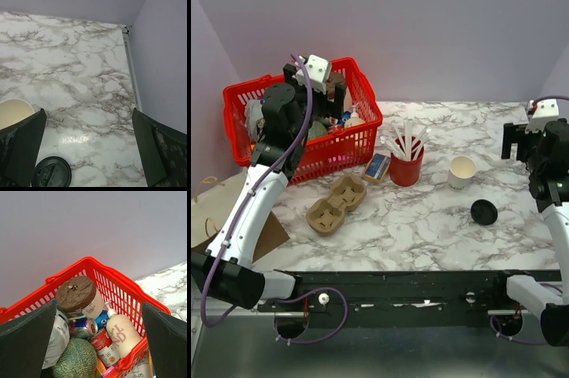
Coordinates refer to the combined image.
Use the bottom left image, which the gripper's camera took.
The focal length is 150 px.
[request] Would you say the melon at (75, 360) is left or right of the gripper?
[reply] left
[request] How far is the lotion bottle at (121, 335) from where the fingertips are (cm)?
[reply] about 29.4 cm
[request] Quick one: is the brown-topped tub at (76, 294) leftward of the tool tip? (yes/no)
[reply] yes
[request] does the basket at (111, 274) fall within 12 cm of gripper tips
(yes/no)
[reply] no
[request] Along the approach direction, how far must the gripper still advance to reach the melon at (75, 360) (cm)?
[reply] about 1.4 cm
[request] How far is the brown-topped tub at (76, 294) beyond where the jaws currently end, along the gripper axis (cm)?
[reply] about 16.5 cm
